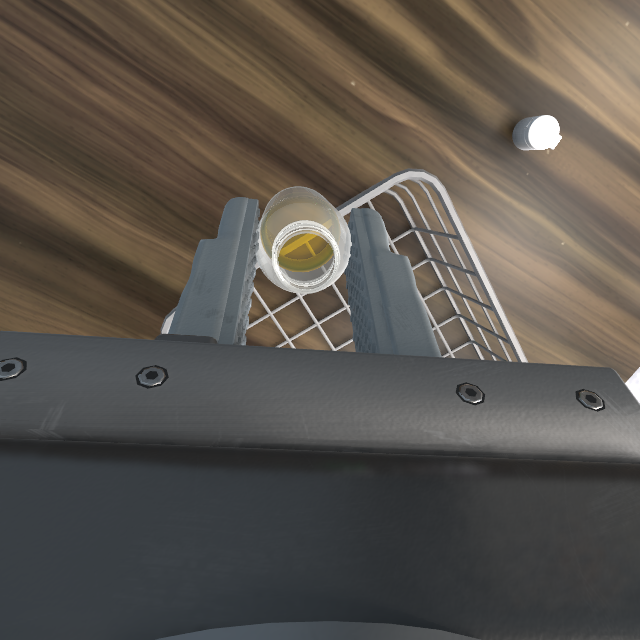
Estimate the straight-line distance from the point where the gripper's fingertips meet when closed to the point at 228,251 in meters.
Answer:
0.04

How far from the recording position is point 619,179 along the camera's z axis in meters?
0.36

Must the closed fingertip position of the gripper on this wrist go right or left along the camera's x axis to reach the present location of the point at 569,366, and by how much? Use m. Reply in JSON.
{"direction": "right", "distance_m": 0.051}

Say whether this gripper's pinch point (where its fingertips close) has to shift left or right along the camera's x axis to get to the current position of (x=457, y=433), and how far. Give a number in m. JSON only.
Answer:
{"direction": "right", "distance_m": 0.026}

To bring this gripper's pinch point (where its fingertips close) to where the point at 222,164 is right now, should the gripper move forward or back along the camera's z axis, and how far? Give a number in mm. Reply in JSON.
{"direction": "forward", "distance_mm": 181}

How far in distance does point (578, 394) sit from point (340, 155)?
300 millimetres

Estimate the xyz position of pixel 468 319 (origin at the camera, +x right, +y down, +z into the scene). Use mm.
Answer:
(119, 0, 371)

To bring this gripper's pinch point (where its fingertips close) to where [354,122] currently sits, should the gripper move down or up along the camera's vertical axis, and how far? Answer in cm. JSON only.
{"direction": "up", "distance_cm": 11.2}

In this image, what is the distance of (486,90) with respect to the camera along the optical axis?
33.6 cm

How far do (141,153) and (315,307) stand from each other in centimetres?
17.4

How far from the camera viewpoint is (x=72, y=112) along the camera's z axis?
1.063 ft

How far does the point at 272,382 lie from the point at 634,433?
5.7cm

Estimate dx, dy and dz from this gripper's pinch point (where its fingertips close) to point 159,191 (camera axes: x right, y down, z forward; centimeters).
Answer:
(-11.4, -6.4, 18.4)

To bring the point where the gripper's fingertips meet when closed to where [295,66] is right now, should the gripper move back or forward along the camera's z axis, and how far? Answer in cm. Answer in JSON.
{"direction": "forward", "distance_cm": 16.2}

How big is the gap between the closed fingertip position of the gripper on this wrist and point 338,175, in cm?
20.5

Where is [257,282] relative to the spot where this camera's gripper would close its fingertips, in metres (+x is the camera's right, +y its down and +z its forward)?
(-0.044, 0.001, 0.212)

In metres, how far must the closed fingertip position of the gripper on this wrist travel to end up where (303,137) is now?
0.20

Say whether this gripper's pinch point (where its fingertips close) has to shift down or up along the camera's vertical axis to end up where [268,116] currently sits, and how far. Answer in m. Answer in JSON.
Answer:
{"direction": "up", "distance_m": 0.115}

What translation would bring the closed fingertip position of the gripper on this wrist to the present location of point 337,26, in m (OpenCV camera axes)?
(0.018, -0.169, 0.156)

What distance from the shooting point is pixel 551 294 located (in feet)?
1.29
